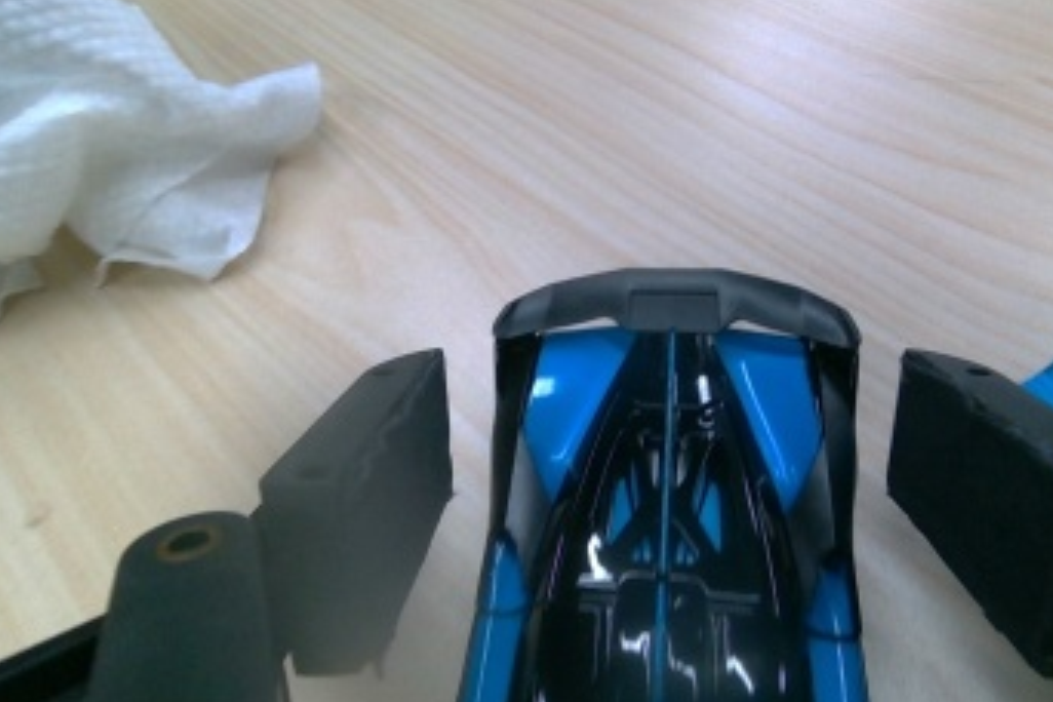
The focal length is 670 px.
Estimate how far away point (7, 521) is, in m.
0.150
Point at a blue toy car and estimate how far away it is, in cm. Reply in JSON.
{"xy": [669, 592], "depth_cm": 8.6}
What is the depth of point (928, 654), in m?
0.122
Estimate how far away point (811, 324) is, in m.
0.106
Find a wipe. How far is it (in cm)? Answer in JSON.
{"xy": [115, 149], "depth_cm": 17.2}
